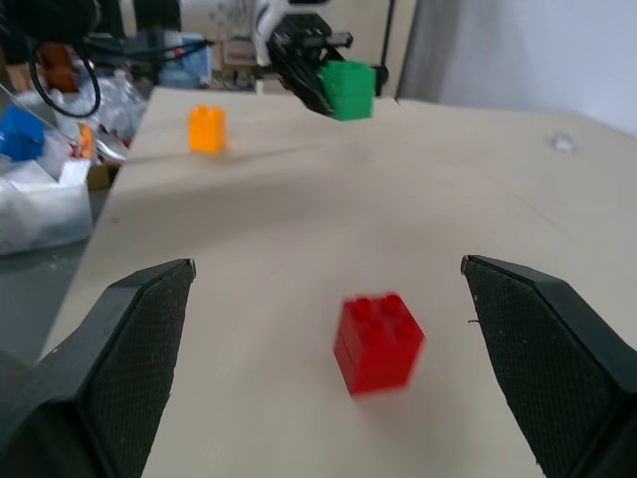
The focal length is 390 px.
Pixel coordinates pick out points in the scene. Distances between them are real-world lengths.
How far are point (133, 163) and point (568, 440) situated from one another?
15.90 inches

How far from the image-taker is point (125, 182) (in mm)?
355

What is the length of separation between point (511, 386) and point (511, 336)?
0.035ft

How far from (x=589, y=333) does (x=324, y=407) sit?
145mm

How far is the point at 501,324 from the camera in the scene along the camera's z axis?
0.084 meters

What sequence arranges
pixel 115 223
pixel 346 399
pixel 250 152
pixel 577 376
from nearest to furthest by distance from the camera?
pixel 577 376 < pixel 346 399 < pixel 115 223 < pixel 250 152

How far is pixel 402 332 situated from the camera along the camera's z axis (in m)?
0.177

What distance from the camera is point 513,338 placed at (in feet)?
0.260

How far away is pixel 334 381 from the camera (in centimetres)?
19.9

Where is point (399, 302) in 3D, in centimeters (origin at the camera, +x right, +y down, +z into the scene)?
(4.3, 3.2, 19.1)

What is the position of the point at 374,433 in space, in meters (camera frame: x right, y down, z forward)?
(0.029, 0.090, 0.178)

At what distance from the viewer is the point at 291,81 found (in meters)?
0.353

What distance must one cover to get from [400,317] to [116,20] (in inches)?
13.03

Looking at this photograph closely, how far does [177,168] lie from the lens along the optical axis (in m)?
0.386

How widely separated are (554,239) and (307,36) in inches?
11.15

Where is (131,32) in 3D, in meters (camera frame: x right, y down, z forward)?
(-0.155, -0.177, 0.337)

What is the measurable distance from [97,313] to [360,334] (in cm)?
12.8

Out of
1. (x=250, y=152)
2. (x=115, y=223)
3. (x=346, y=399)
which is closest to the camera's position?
(x=346, y=399)

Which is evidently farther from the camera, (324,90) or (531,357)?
(324,90)

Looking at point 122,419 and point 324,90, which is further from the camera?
point 324,90

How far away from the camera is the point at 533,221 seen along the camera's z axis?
36.7 cm

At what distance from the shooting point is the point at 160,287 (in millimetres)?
80

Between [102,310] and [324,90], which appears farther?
[324,90]
